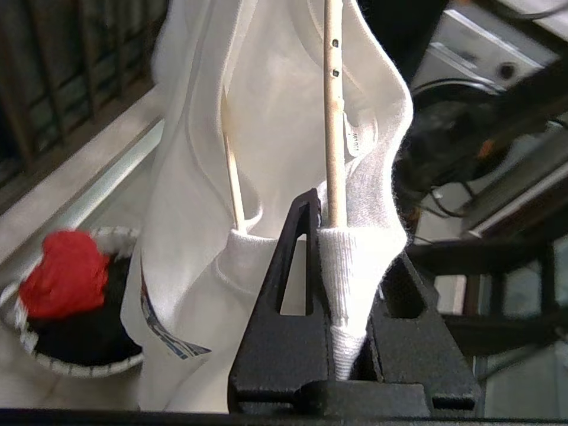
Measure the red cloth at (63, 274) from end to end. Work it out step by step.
Physical size ≈ 19.7 cm
Endpoints: (59, 317), (69, 230)
Size in pixels = sqrt((69 - 59)^2 + (317 - 230)^2) = 88 px
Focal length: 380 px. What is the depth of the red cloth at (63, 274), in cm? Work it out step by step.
Distance = focal length * physical size / size in pixels = 380 * 19.7 / 88 = 85.1 cm
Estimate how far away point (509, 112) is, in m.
0.486
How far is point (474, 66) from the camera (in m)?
1.149
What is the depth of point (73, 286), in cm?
86.3
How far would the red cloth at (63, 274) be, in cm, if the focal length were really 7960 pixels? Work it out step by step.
Distance = focal length * physical size / size in pixels = 7960 * 19.7 / 88 = 1782.0 cm
